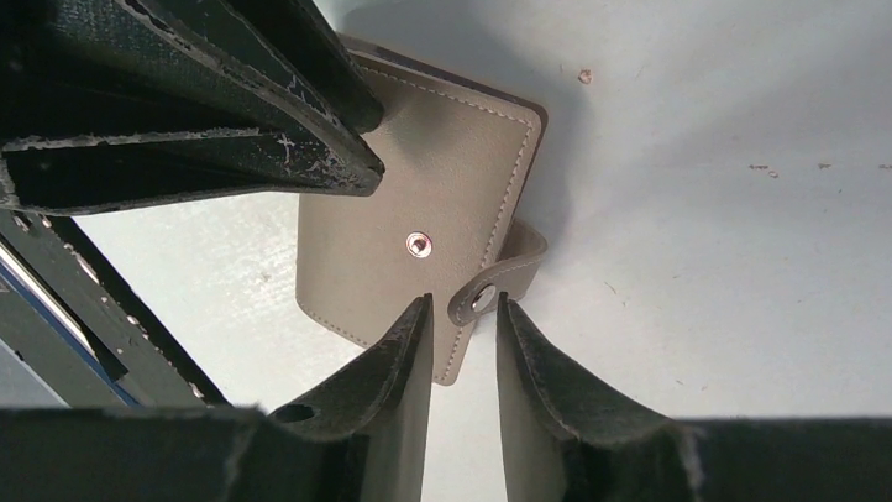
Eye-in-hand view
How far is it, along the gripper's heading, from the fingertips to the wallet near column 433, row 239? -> 29 millimeters
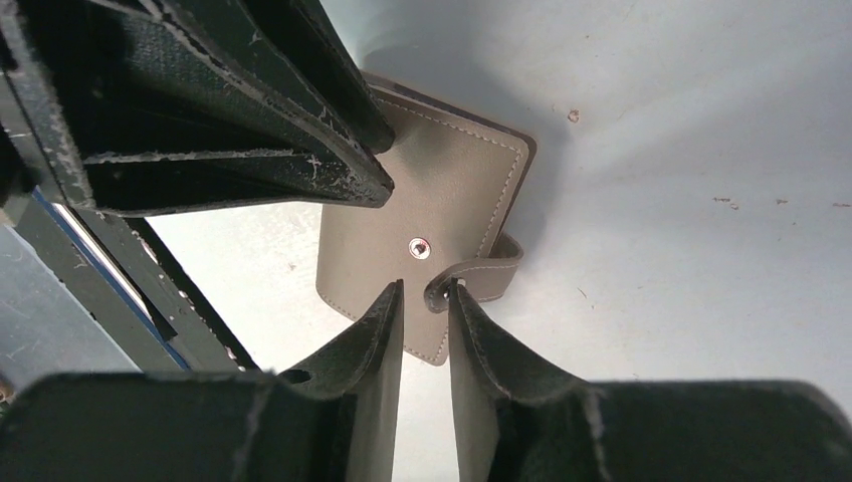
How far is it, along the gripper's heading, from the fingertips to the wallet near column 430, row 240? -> 23 millimeters
